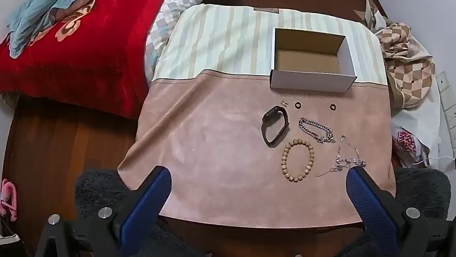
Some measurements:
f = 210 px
Okay, and how long is the black smartwatch, in m?
I make the black smartwatch about 0.079 m.
From this photo, how wide is the black smartwatch, in m?
Somewhere near 0.054 m.
What's the 3D distance the black smartwatch seen at (272, 116) to the box seen at (308, 59), in m?
0.180 m
Looking at this photo, what's the depth of the box, in m?
Looks like 0.506 m.
Is the striped cloth seen at (225, 39) farther from the camera than the black smartwatch, or is it the other way around?
the striped cloth
